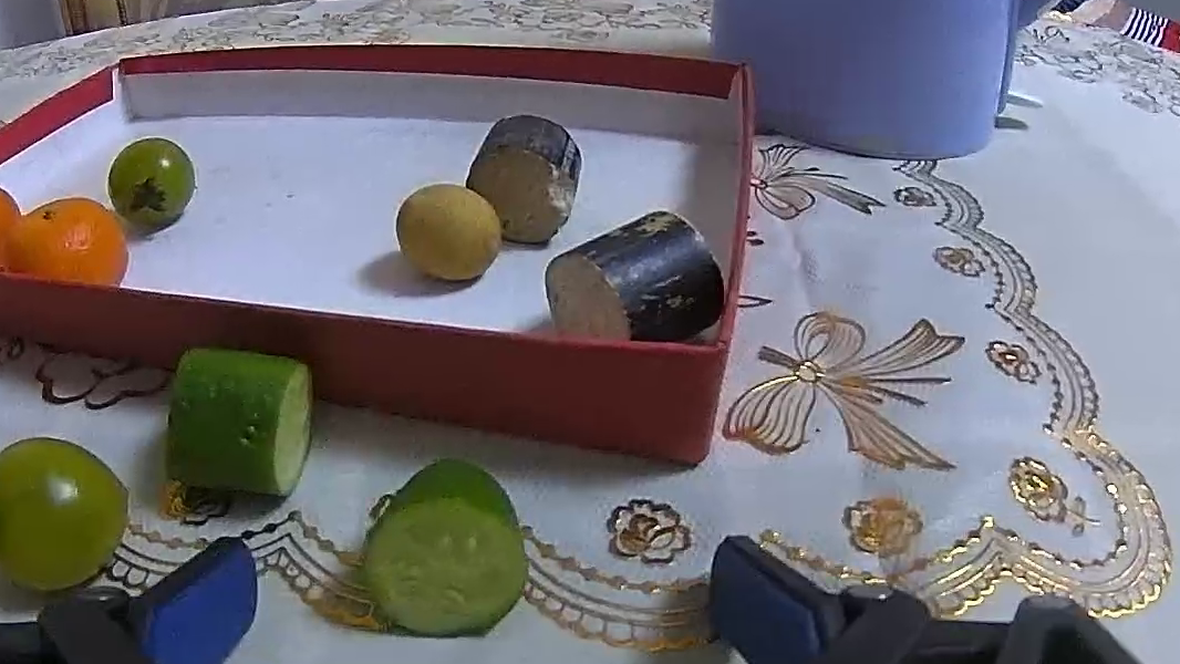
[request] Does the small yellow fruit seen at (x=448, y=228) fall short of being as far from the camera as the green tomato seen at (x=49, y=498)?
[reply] no
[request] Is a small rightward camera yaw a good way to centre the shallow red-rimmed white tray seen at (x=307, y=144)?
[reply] no
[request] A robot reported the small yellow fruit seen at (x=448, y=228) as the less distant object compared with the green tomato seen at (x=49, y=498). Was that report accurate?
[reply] no
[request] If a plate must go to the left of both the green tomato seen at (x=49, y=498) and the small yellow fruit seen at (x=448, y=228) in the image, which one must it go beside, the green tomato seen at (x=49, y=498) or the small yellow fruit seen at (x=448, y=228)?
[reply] the green tomato
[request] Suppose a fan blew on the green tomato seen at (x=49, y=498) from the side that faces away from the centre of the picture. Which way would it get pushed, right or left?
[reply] right
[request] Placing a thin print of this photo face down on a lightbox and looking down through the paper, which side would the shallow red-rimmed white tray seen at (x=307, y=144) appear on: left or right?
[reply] right
